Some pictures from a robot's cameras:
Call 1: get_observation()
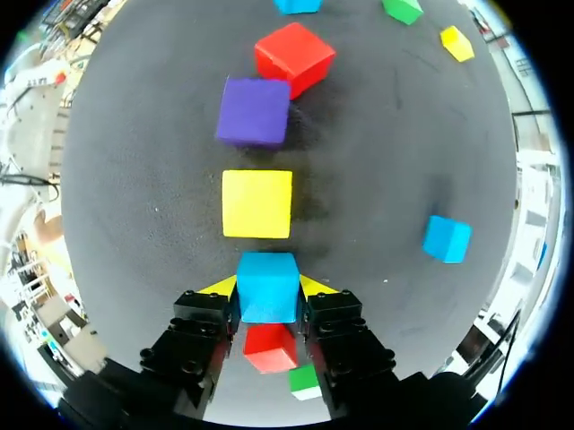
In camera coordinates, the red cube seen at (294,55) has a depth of 67 millimeters.
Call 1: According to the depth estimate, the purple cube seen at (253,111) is 73 millimeters from the camera.
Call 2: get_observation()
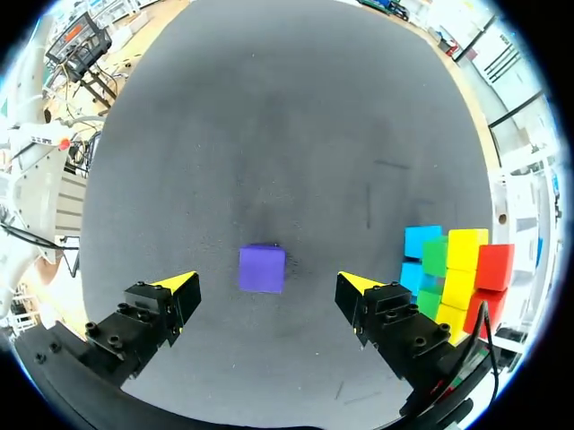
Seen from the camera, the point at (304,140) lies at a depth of 166 millimeters.
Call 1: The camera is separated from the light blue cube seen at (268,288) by 85 millimeters.
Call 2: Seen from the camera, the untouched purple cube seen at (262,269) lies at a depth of 120 millimeters.
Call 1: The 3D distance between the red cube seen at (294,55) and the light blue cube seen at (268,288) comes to 113 millimeters.
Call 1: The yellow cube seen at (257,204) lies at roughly 80 millimeters from the camera.
